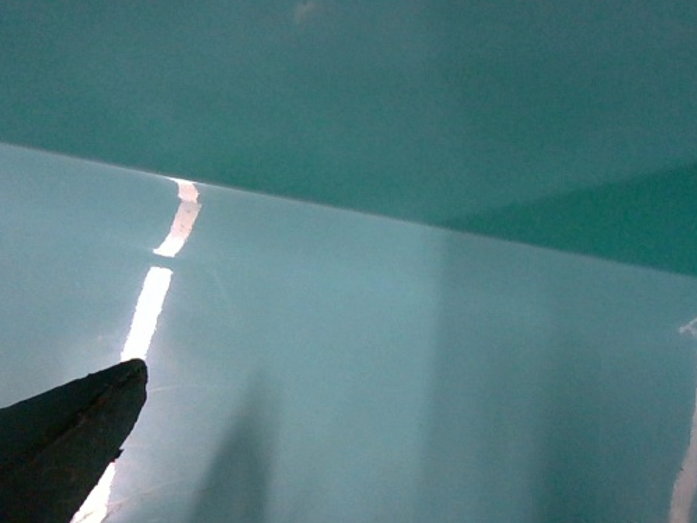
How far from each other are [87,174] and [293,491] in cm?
8.9

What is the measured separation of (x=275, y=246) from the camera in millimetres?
137

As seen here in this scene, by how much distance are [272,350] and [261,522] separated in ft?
0.12

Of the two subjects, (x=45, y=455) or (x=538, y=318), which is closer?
(x=45, y=455)

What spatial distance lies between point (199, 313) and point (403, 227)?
0.172 ft

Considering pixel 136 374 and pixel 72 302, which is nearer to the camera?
pixel 136 374

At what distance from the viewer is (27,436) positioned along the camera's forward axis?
0.08 metres

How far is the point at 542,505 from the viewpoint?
120mm

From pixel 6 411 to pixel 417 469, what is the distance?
0.08 m

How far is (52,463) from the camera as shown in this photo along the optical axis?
0.253ft

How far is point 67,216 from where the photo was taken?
0.14 m

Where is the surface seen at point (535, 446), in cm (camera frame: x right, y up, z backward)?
(4.2, -4.2, -12.5)

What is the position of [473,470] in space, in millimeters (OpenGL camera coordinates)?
(28, -47, -123)

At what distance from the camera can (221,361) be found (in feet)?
0.42

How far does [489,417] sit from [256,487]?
0.05m

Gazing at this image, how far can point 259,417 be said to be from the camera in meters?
0.12

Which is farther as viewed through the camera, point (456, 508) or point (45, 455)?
point (456, 508)

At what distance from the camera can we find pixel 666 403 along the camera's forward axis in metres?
0.13

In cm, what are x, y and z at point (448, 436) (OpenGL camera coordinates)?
(2.2, -4.0, -12.5)

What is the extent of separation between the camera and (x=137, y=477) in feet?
0.39

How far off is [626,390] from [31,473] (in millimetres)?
120
